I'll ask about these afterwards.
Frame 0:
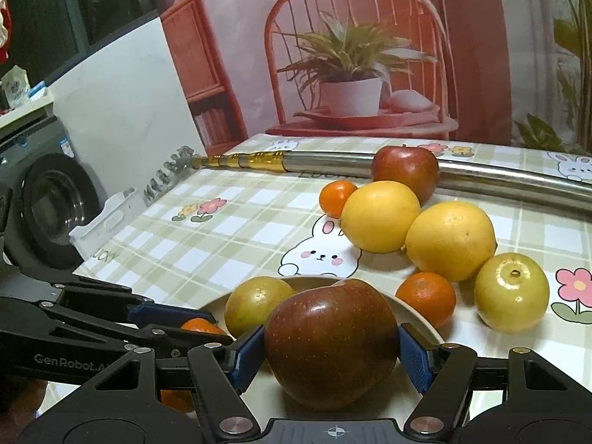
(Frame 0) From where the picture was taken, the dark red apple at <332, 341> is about 11.8 cm away.
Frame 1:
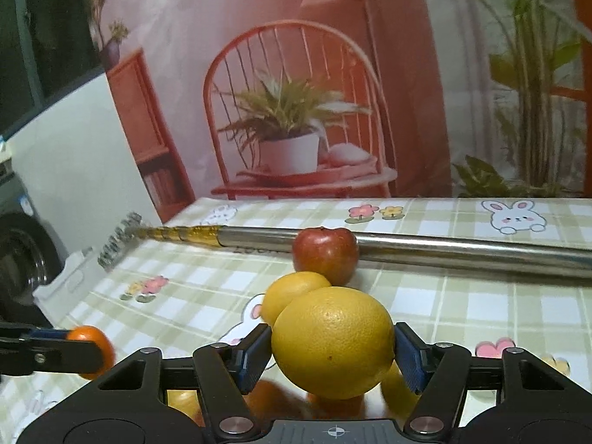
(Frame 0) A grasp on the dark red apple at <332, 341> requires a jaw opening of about 5.5 cm.
